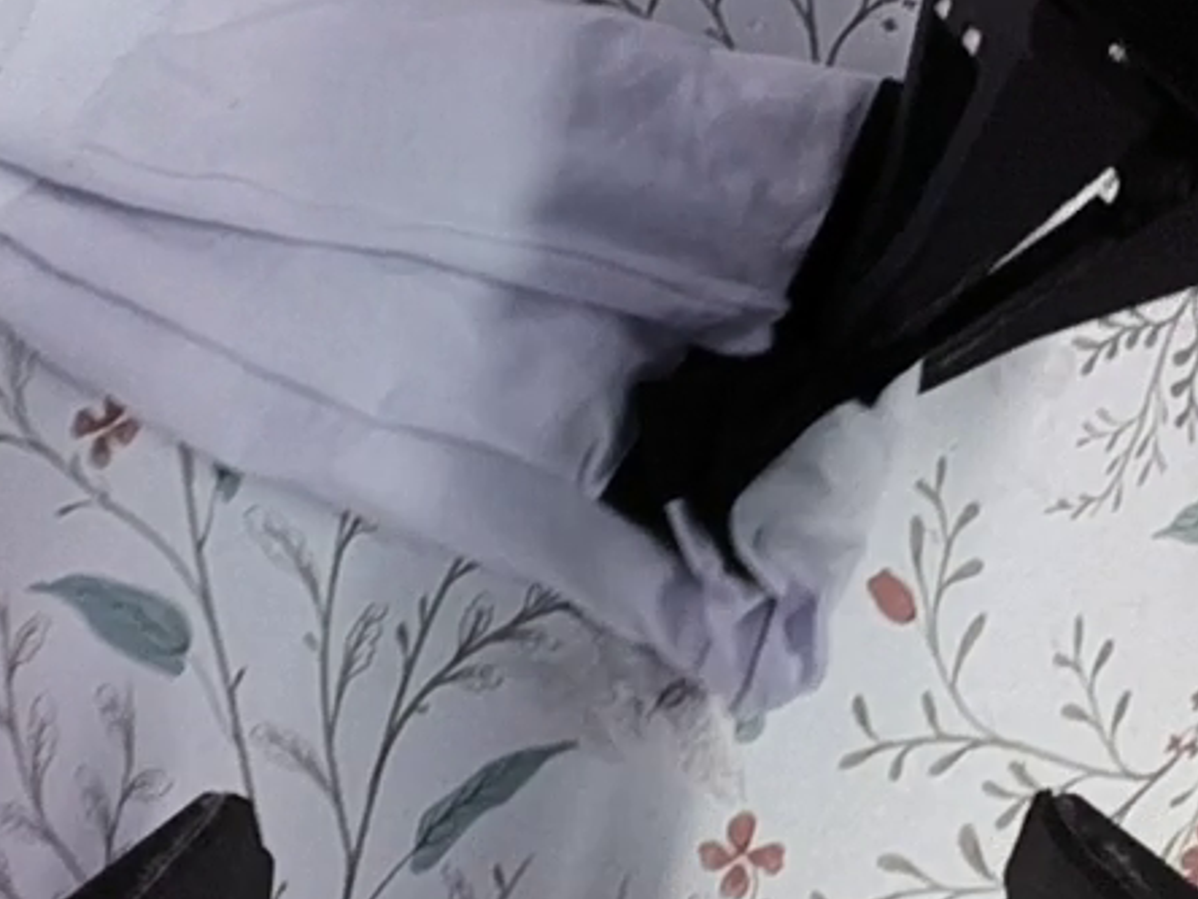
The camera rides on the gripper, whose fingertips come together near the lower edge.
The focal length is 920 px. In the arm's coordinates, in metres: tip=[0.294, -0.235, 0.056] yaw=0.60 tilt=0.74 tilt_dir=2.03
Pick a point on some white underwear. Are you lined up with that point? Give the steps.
White underwear: at (406, 274)
Going straight down, the gripper lands at: (601, 788)
Error right in the image ≈ -0.036 m
Error up in the image ≈ 0.088 m
Image right, in the arm's axes = (cos(yaw), sin(yaw)) = (cos(0.60), sin(0.60)) = (0.825, 0.565)
Image up, in the arm's axes = (-sin(yaw), cos(yaw)) = (-0.565, 0.825)
Move = error right × image right + error up × image up = -0.036 × (0.825, 0.565) + 0.088 × (-0.565, 0.825) = (-0.079, 0.052) m
Target = tip + move = (0.294, -0.235) + (-0.079, 0.052) = (0.215, -0.183) m
Length of the move = √((-0.079)² + 0.052²) = 0.095 m
Lined up (within 0.02 m)? 0.095 ≥ 0.02, so no
